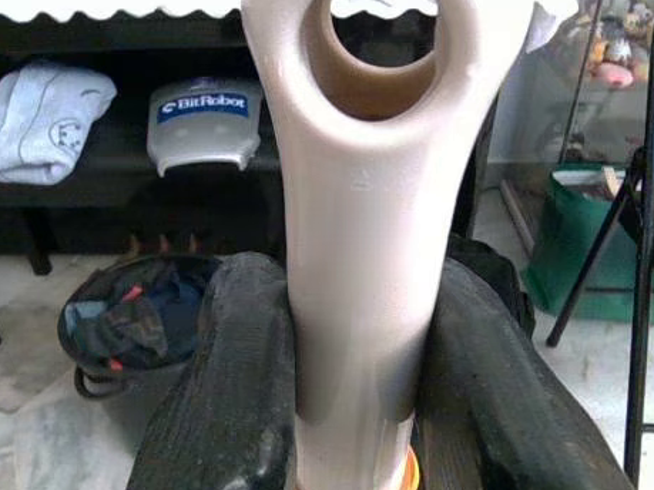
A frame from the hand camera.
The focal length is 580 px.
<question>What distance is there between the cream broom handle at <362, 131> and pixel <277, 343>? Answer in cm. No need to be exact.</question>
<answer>I'd say 3 cm.</answer>
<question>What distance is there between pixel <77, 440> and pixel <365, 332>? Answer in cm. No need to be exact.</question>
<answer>I'd say 104 cm.</answer>
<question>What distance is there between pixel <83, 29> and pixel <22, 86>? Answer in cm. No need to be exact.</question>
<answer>I'd say 15 cm.</answer>
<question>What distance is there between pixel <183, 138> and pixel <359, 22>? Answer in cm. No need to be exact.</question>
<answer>I'd say 30 cm.</answer>
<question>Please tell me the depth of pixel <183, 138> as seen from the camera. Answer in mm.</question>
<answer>Pixel <183, 138> sits about 832 mm away.</answer>
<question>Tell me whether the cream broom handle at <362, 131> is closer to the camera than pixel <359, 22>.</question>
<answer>Yes.</answer>
